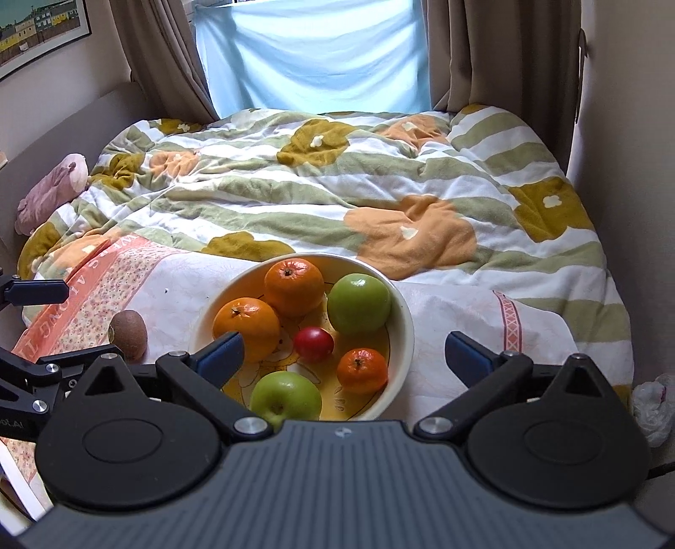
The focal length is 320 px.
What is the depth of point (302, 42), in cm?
119.9
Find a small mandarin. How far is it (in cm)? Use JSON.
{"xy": [362, 370], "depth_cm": 22.5}
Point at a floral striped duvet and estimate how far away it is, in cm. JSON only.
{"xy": [338, 182], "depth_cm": 78.9}
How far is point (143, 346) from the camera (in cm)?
28.6
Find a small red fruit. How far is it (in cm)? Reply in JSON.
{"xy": [313, 343], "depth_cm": 25.5}
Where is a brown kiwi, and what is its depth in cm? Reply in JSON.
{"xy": [129, 334], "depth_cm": 27.6}
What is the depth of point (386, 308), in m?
0.259
